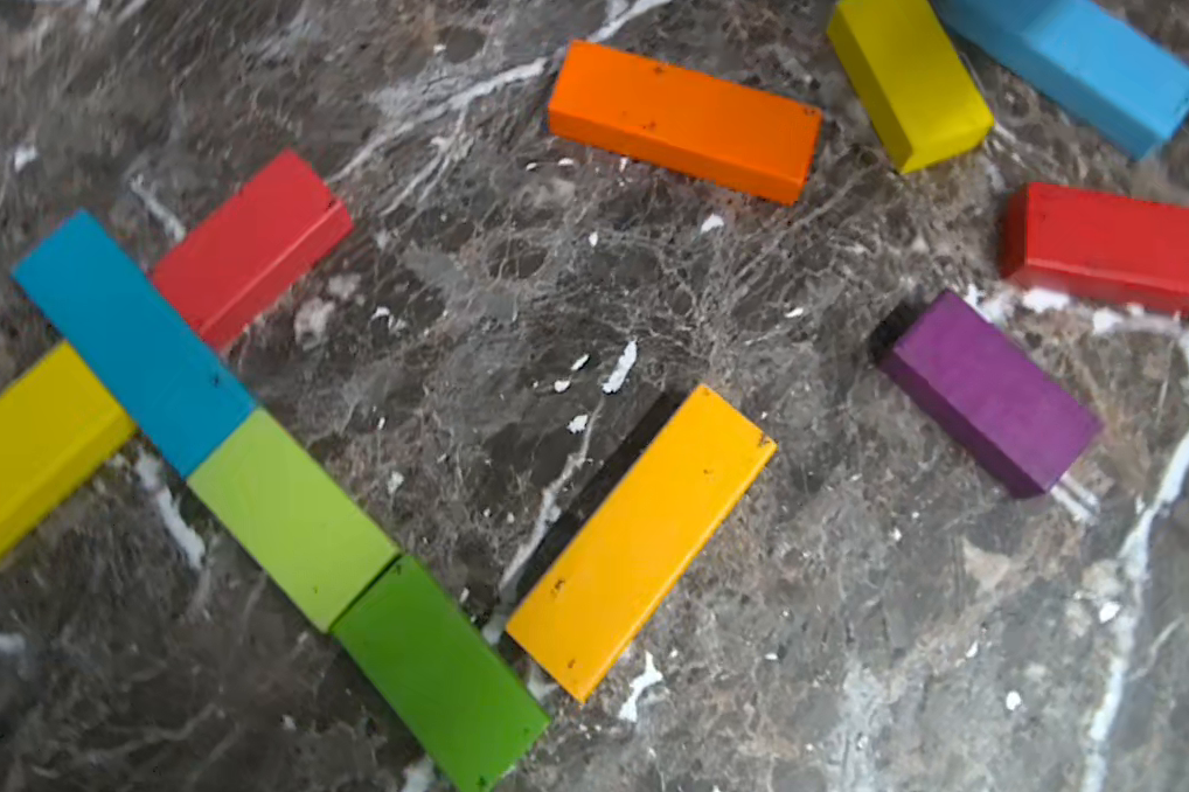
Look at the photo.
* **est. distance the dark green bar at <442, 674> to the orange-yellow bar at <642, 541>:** 66 mm
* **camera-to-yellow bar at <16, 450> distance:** 234 mm
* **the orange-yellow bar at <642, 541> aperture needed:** 29 mm
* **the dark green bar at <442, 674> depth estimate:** 216 mm
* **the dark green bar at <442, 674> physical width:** 29 mm
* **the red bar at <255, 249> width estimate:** 33 mm
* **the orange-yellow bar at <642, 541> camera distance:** 225 mm
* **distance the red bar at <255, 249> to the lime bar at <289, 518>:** 83 mm
